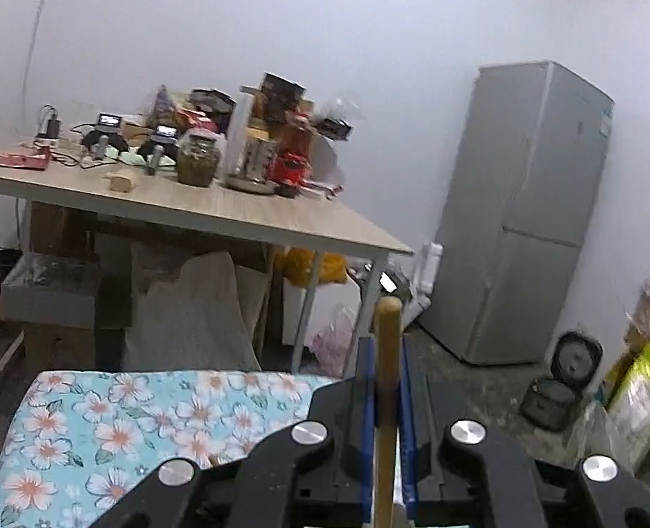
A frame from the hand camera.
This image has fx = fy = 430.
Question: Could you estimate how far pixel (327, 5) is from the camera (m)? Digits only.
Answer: 1.973

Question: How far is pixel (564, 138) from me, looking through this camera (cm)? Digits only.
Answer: 183.0

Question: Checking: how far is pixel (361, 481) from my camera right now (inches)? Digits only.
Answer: 2.8

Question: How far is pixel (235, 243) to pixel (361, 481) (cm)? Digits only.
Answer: 181.0

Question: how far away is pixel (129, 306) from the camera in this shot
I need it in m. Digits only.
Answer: 1.270

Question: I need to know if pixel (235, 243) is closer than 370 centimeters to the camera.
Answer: Yes

